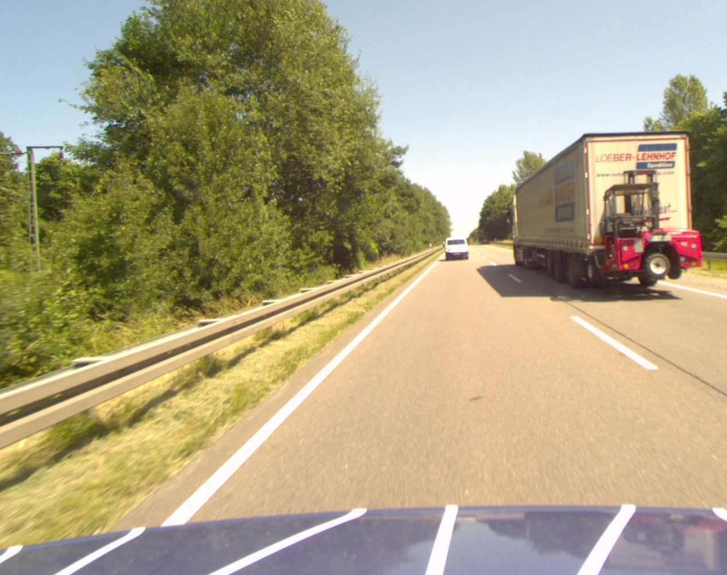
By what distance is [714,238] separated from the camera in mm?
9091

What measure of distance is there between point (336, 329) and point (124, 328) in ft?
11.9

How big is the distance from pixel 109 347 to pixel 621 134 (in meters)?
9.97

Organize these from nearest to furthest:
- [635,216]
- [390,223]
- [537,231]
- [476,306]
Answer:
[635,216], [476,306], [537,231], [390,223]

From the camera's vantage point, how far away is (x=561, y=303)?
12.2 meters

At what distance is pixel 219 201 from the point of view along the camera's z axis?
14.0 meters

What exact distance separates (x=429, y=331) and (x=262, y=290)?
6.68 meters

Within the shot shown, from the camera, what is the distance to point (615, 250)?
33.7ft

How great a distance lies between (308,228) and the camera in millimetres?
22332

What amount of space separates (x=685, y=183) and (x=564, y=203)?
472 centimetres

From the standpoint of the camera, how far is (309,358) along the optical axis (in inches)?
312

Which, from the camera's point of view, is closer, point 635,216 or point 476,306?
point 635,216

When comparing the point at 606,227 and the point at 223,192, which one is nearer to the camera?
the point at 606,227

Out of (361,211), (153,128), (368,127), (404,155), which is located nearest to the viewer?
(153,128)

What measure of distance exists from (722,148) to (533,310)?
526 centimetres

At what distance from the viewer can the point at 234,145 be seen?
555 inches

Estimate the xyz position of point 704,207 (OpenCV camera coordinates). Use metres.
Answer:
(7.21, -1.65, 9.86)

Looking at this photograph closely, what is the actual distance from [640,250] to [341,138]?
50.8 feet

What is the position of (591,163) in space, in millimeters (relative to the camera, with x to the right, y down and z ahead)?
(5266, -2818, 11134)

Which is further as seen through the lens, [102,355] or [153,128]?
[153,128]

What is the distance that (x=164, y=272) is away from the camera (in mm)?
13344

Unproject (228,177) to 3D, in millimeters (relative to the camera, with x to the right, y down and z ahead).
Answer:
(-3418, -2950, 14479)

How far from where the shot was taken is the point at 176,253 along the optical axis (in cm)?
1290
